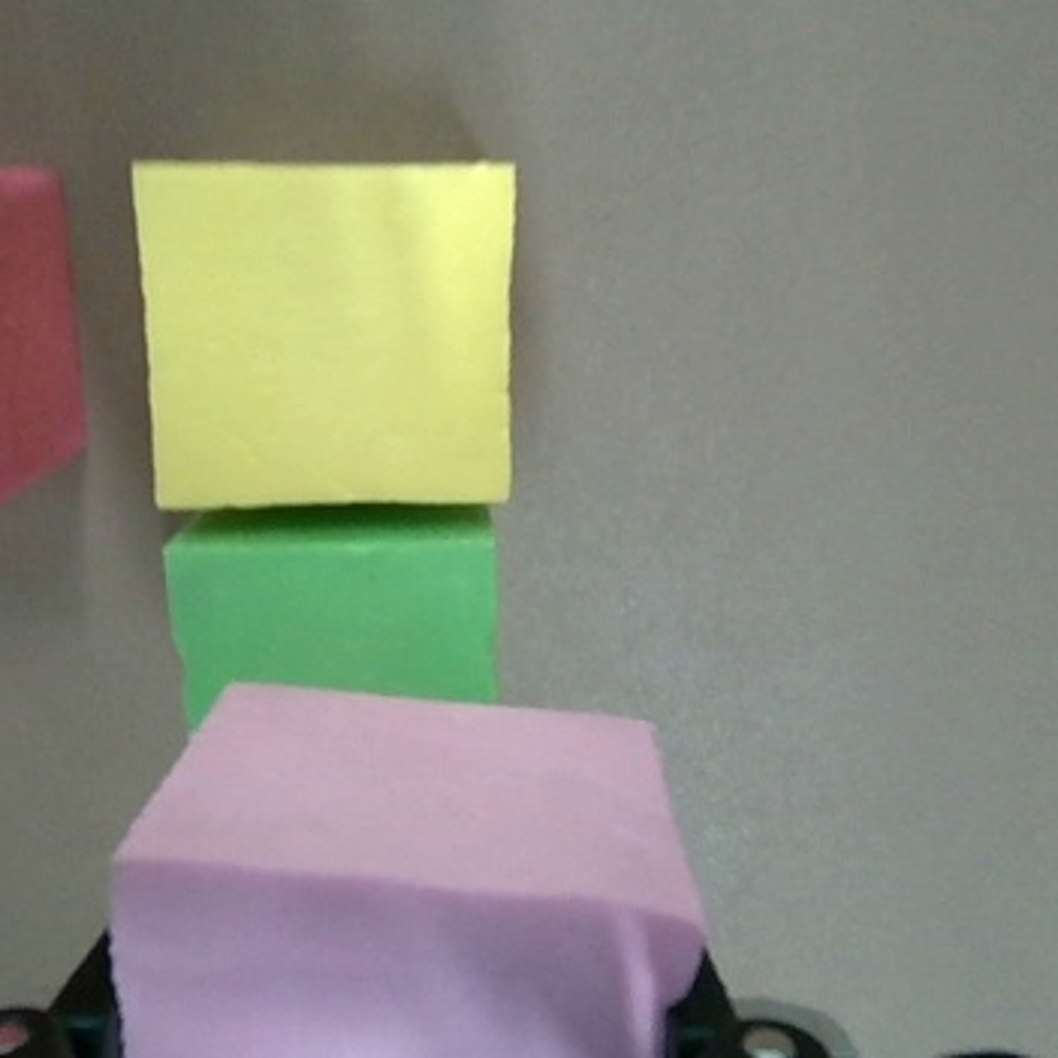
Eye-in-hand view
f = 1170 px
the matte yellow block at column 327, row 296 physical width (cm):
6.1
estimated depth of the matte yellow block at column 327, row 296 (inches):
7.8
